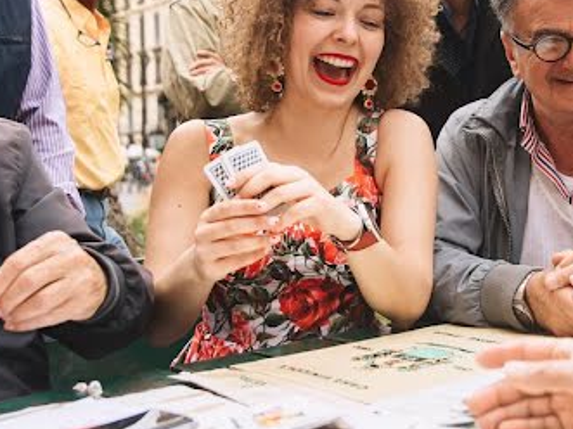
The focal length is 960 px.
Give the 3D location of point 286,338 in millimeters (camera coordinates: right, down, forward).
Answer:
(6, 316, 2501)

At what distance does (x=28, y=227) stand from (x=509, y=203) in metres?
1.29

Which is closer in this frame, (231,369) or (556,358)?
(556,358)

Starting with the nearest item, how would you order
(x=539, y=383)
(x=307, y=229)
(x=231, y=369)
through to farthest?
(x=539, y=383), (x=231, y=369), (x=307, y=229)

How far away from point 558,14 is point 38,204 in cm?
138

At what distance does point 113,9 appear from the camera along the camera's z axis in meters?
18.0

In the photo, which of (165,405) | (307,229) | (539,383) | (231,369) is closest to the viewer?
(539,383)

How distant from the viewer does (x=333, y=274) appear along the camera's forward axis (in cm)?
253

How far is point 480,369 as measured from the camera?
1721 millimetres

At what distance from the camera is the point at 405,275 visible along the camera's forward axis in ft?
7.68

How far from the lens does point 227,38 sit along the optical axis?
114 inches

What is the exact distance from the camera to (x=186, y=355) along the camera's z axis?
2.49 m

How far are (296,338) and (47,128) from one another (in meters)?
1.51

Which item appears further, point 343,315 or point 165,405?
point 343,315

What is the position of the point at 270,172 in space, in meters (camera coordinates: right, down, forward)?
(-0.03, -0.09, 2.03)

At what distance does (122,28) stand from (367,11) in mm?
16988

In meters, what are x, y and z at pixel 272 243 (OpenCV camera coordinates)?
(-0.03, 0.07, 2.51)

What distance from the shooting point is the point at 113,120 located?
4964 millimetres

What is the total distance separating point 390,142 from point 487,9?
4.08ft

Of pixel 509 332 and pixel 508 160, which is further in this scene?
pixel 508 160

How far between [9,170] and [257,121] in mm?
832

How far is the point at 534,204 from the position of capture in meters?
2.67

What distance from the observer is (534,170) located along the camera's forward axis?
8.77 ft
